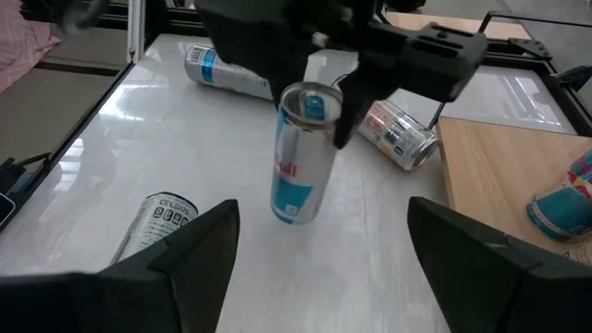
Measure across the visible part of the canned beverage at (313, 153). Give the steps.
True size ≈ 4.9 cm
Edge pixels: (275, 151), (335, 155)
Size in the image = √((335 - 275)² + (155 - 151)²) = 60 px
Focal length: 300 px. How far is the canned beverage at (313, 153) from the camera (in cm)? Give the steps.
Depth = focal length × true size / size in the image = 300 × 4.9 / 60 = 24.5 cm
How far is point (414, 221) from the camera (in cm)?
10.1
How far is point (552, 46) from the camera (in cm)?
56.0
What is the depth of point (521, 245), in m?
0.07
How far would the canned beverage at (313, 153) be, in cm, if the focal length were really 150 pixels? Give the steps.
Depth = focal length × true size / size in the image = 150 × 4.9 / 60 = 12.2 cm
